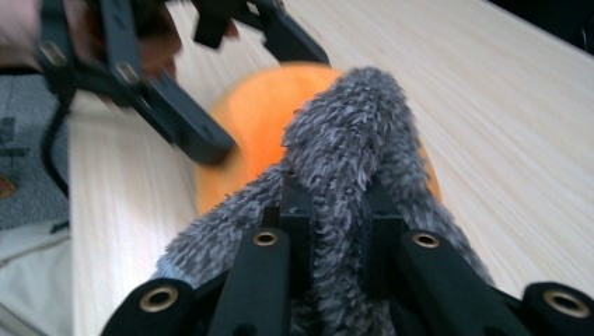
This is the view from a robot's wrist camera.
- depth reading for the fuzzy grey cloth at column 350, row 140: 83mm
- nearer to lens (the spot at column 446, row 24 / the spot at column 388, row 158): the spot at column 388, row 158
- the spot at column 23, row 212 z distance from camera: 957mm
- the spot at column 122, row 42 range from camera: 121mm
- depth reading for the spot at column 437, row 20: 437mm
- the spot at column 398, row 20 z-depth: 431mm
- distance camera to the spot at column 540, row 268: 207mm
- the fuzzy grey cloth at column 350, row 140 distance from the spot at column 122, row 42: 102mm
